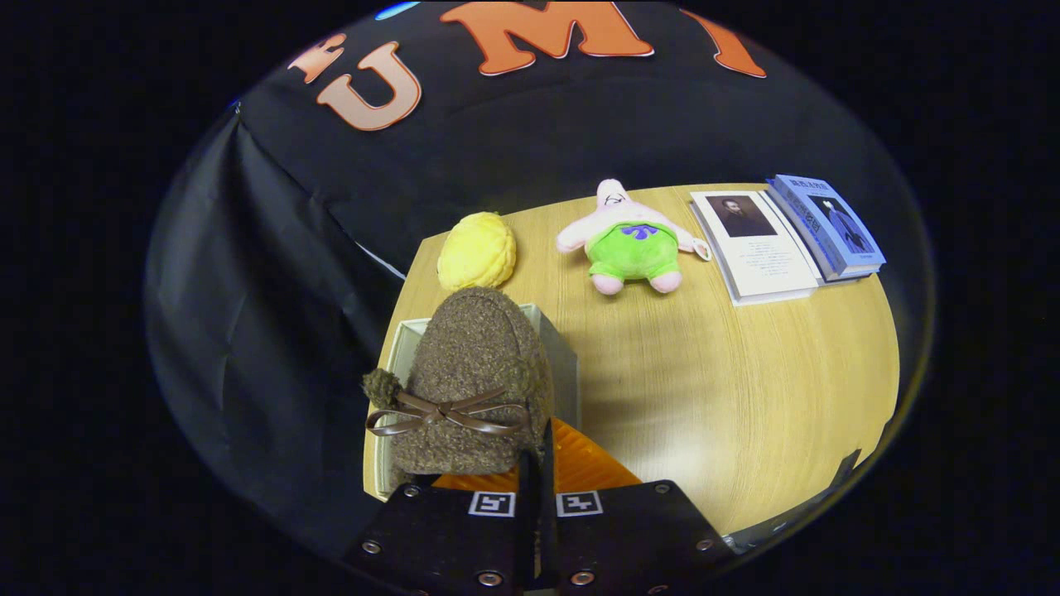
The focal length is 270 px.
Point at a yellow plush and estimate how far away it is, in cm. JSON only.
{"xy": [476, 259], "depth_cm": 42.9}
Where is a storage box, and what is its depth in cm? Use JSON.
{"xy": [410, 329], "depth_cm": 30.9}
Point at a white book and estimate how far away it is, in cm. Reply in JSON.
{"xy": [763, 259], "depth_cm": 31.1}
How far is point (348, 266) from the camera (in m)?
0.728
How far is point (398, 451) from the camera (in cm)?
9.8
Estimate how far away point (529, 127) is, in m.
0.457
